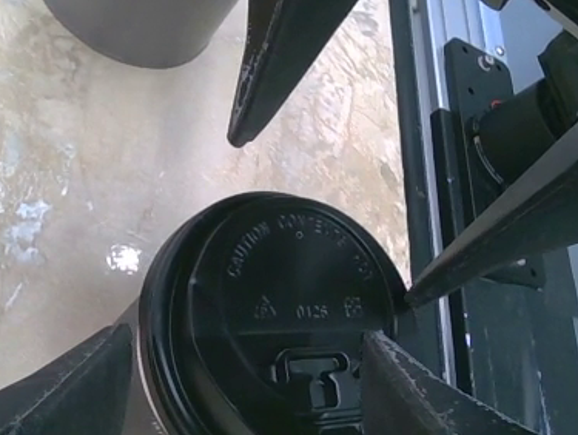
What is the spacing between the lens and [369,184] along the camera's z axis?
1.271 ft

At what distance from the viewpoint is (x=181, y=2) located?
0.284 meters

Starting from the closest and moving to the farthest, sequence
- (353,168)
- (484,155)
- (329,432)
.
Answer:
(329,432), (353,168), (484,155)

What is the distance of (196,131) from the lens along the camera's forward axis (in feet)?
1.068

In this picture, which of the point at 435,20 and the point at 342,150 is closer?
the point at 342,150

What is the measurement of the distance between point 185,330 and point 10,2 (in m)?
0.223

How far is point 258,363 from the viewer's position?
0.153 meters

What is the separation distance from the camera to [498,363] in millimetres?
385

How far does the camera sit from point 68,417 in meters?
0.100

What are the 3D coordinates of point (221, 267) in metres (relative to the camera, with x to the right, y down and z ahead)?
(-0.018, 0.013, 0.160)

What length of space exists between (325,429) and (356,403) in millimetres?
14

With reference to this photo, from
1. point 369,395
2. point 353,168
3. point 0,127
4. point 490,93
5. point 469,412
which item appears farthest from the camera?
point 490,93

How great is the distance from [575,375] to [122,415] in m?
0.379

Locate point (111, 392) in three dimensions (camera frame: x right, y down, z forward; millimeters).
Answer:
(-38, 38, 127)

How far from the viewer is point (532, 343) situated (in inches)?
16.09

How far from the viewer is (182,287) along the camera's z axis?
0.504 ft

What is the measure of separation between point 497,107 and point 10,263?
0.350m

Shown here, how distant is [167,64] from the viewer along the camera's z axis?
12.88 inches

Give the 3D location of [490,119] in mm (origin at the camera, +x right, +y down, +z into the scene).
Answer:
(146, -71, 441)

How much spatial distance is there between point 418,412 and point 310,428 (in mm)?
67

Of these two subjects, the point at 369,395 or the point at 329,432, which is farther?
the point at 329,432

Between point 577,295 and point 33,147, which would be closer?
point 33,147

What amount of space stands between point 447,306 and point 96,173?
0.778 ft
